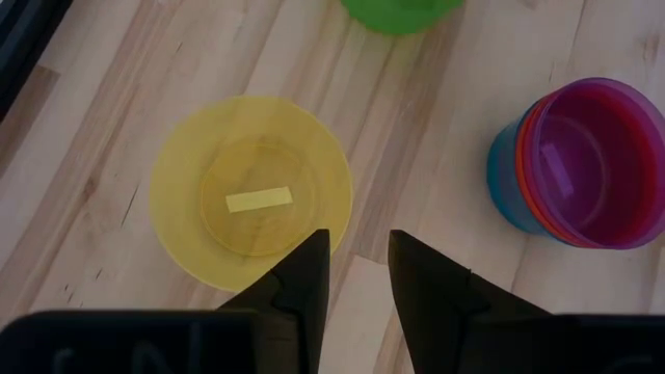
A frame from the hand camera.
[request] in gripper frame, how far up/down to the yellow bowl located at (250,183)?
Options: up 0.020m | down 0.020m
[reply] down 0.020m
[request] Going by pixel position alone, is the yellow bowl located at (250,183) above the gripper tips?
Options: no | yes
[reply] yes
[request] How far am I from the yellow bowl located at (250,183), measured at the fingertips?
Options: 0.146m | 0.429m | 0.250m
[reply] 0.146m
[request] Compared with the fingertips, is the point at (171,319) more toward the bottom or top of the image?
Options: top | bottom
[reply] bottom
